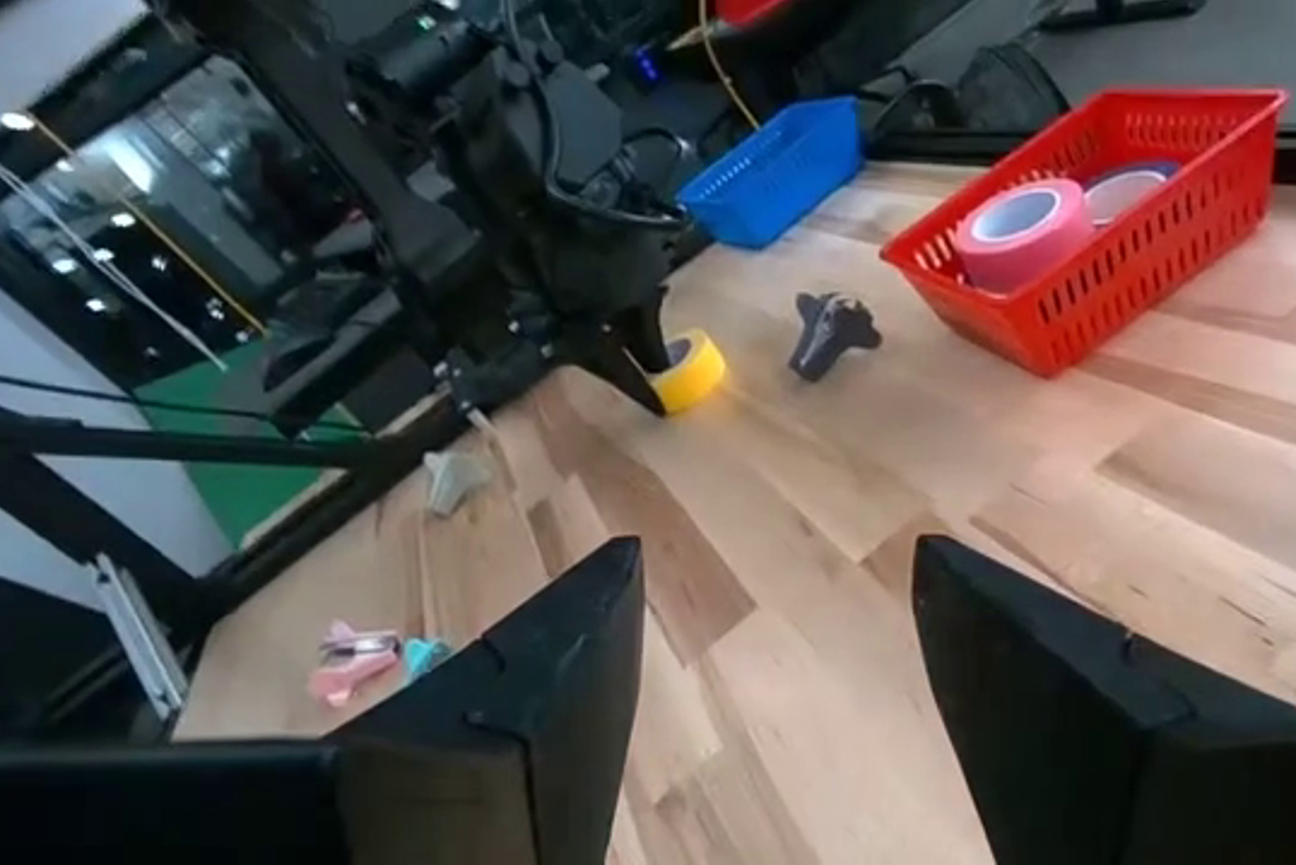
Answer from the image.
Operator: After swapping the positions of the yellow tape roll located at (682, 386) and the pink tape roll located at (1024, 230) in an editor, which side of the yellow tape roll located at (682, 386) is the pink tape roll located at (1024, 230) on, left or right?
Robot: Left.
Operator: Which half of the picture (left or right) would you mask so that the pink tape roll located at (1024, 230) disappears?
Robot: Right.
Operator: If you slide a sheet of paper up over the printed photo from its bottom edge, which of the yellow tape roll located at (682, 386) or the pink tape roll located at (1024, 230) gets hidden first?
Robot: The yellow tape roll.
